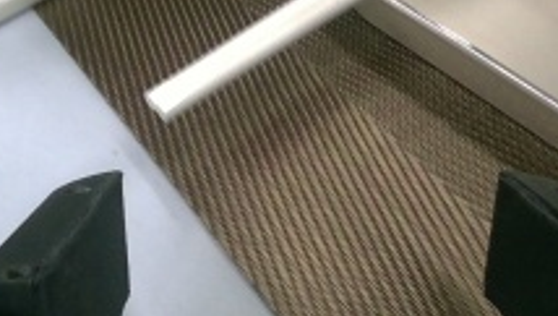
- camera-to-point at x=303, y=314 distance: 11.6 cm
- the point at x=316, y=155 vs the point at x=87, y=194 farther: the point at x=316, y=155
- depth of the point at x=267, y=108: 14.5 cm
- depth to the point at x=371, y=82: 15.0 cm
